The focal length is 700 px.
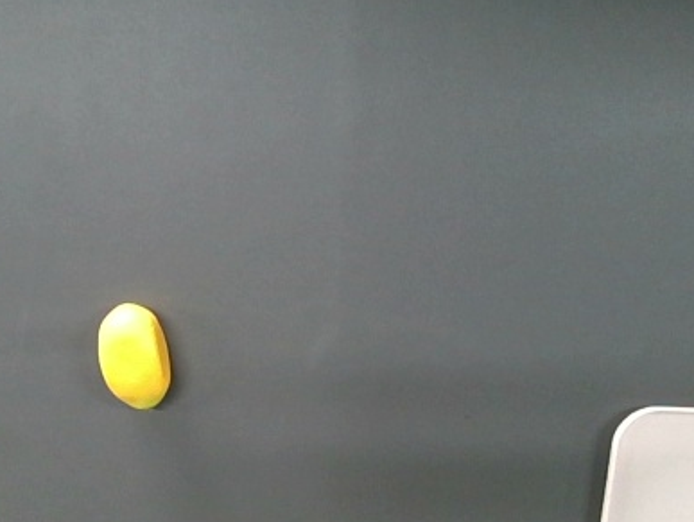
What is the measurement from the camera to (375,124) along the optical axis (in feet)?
1.793

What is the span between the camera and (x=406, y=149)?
0.551 metres

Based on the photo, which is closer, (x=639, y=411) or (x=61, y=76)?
(x=61, y=76)

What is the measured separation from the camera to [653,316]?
58.2cm

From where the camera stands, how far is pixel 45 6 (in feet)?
1.692

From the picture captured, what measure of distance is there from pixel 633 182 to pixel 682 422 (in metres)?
0.202

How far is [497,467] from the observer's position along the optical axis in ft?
1.919

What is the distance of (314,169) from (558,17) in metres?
0.209

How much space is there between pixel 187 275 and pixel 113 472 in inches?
7.12

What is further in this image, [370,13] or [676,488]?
[676,488]

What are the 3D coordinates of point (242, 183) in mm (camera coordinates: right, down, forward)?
(-82, -59, 542)

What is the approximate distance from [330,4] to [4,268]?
0.323 m

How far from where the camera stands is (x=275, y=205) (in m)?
0.546

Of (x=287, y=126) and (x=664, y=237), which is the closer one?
(x=287, y=126)

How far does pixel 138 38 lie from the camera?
0.524 metres

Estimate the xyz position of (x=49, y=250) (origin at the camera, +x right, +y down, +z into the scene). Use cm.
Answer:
(-23.6, -0.9, 53.3)

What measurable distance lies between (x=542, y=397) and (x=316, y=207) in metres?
0.242

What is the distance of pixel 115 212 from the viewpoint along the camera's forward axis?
0.535 meters

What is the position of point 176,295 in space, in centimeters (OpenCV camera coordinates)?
(-13.7, 2.7, 54.6)

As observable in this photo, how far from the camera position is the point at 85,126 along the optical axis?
526mm

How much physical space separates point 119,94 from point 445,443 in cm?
38.1
